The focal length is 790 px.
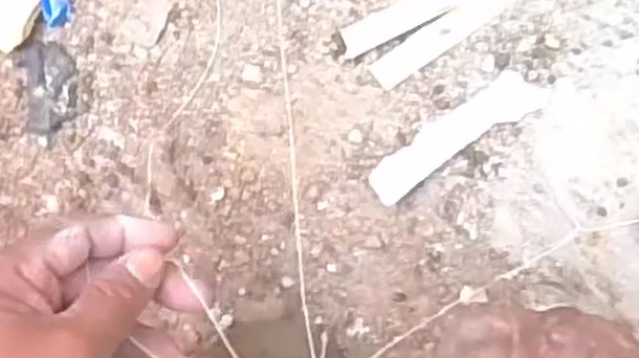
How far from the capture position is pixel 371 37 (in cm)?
44.5

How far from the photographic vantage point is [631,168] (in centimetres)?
42.4

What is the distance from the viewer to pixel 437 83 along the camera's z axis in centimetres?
44.4

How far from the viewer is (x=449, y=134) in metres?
0.44

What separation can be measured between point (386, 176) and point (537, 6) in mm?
129

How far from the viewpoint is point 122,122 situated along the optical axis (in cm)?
47.5

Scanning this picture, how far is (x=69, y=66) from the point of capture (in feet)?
1.53

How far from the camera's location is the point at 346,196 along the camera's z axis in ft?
1.50

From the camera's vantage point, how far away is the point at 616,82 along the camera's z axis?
42.5 cm

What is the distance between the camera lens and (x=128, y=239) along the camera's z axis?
346mm

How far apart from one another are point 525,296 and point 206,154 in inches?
8.12

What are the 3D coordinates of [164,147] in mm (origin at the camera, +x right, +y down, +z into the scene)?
(-90, -19, 473)

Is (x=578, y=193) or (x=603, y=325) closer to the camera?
(x=603, y=325)

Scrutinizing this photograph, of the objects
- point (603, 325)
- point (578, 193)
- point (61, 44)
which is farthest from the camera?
point (61, 44)

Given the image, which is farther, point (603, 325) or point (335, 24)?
point (335, 24)

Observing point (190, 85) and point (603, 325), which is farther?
point (190, 85)

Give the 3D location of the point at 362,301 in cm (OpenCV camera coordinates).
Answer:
(2.5, 7.1, 45.8)

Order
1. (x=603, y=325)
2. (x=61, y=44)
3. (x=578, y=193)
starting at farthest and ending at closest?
(x=61, y=44) → (x=578, y=193) → (x=603, y=325)

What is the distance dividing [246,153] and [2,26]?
157mm

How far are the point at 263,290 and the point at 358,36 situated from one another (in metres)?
0.16

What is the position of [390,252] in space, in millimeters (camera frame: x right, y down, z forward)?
(41, 42, 454)

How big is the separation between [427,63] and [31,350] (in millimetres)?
257

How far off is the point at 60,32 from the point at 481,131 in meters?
0.25
